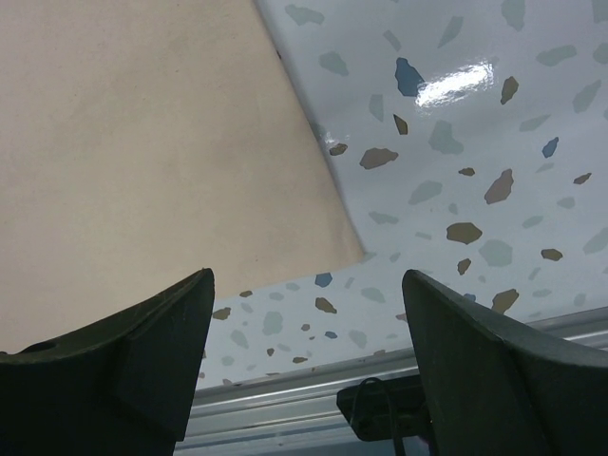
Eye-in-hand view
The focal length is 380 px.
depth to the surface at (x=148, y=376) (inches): 3.5
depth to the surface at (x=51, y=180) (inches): 9.3
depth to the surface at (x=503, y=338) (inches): 3.1
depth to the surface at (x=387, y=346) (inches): 11.6
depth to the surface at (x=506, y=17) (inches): 6.6
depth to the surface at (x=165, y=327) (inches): 3.9
